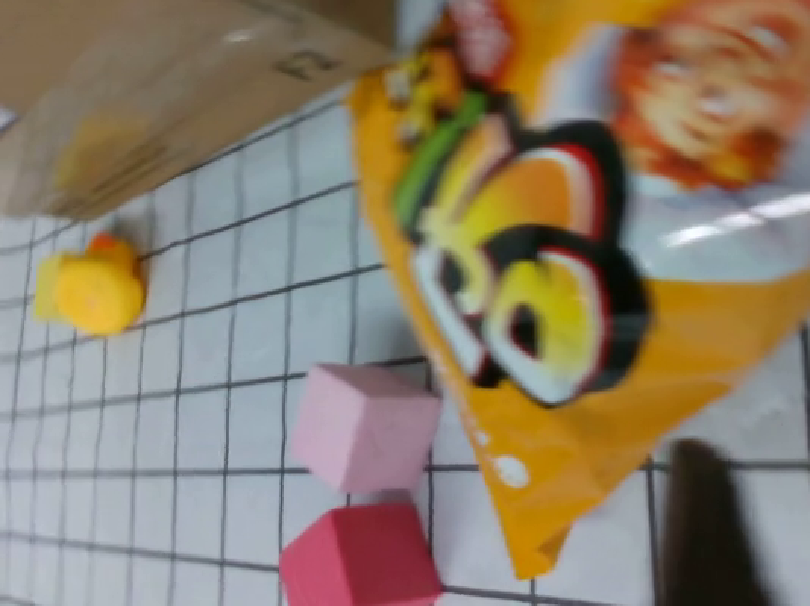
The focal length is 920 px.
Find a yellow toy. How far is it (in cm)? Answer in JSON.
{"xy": [93, 291], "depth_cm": 49.4}
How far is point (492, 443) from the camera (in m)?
0.23
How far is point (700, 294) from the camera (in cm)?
17.0
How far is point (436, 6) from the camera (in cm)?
36.1
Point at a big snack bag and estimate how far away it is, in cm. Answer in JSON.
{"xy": [686, 91], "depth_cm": 16.3}
